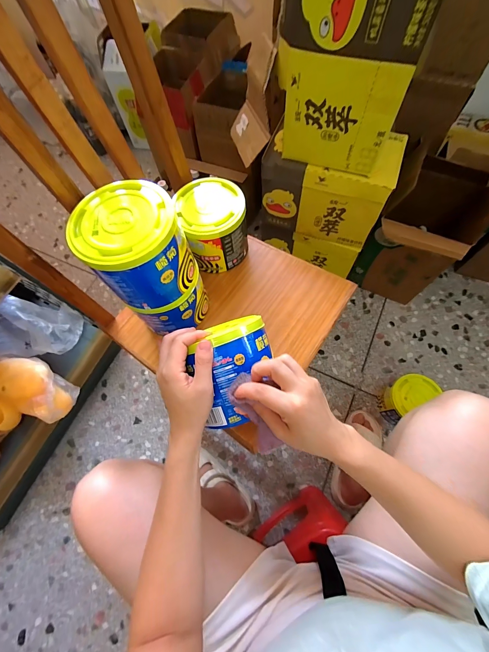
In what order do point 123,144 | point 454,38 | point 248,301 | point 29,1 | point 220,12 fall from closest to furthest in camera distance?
point 29,1 < point 123,144 < point 248,301 < point 454,38 < point 220,12

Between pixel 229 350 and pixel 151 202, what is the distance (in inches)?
8.54

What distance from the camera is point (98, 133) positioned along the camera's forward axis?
0.371 meters

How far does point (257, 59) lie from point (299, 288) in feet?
1.607

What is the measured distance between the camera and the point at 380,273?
35.62 inches

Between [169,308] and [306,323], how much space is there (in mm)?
251

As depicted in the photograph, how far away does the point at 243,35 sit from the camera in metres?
1.004

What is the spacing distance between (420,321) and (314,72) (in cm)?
79.8

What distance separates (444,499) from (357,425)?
1.633 ft

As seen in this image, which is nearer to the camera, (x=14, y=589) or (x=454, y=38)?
(x=454, y=38)

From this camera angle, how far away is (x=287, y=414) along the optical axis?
29.5cm

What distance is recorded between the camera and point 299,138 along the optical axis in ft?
1.999

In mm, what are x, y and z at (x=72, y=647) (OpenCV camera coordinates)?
(-421, 787, 679)

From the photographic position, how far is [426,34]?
409mm

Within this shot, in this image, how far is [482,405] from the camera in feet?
1.368

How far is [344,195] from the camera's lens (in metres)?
0.670

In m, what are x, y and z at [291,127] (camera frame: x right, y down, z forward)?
(0.100, -0.426, 0.595)

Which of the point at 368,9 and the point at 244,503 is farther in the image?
the point at 244,503

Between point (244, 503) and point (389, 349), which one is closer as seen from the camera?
point (244, 503)

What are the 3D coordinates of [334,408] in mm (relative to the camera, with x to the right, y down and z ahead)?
(281, 257, 866)

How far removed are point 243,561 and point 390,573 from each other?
228 mm

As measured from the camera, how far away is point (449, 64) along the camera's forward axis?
2.275 ft

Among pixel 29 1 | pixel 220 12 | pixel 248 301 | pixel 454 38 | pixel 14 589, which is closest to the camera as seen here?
pixel 29 1
